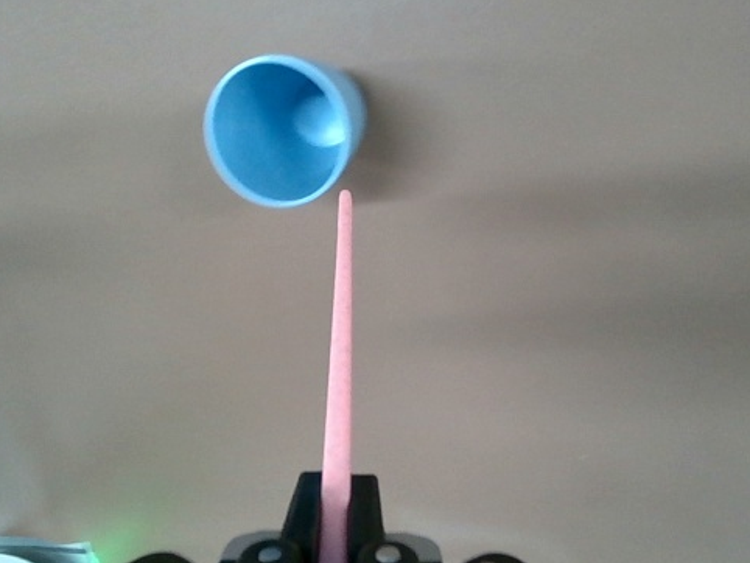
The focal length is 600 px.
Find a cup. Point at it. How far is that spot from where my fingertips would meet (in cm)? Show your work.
Where the fingertips would meet: at (343, 510), depth ≈ 16.4 cm
Cup: at (283, 118), depth ≈ 41.0 cm
Ahead = object depth - fingertip depth = 41.0 - 16.4 = 24.6 cm
Right of the fingertips ≈ -5.7 cm
Down from the fingertips ≈ -17.8 cm
Straight-line distance = √(ahead² + right² + down²) = √(24.6² + (-5.7)² + (-17.8)²) = 30.9 cm
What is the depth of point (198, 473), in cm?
57.6
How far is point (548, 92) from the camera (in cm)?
38.8
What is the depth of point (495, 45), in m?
0.382
